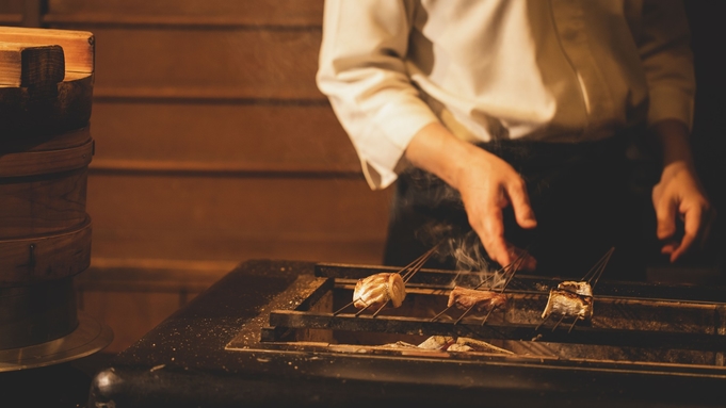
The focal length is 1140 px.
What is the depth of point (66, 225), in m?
1.495
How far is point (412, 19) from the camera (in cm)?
184.8
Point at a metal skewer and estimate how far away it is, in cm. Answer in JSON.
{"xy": [404, 276], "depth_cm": 162.6}
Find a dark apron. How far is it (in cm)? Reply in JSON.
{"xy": [559, 201], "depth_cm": 184.2}
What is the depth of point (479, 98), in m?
1.792
